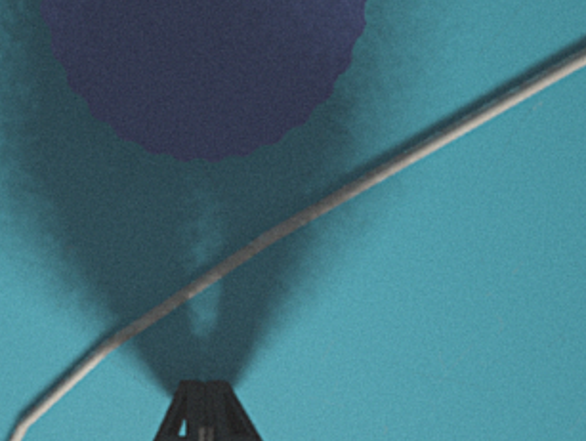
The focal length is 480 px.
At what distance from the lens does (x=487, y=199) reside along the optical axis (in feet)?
0.453

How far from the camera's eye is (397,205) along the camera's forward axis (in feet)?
0.431

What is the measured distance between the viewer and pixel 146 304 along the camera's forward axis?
0.123 meters

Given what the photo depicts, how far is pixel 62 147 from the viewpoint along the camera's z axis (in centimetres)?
10.1

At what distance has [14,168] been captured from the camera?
0.100m

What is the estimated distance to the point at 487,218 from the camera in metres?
0.140

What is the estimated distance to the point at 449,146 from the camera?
0.129m

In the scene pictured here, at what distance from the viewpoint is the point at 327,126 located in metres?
0.118
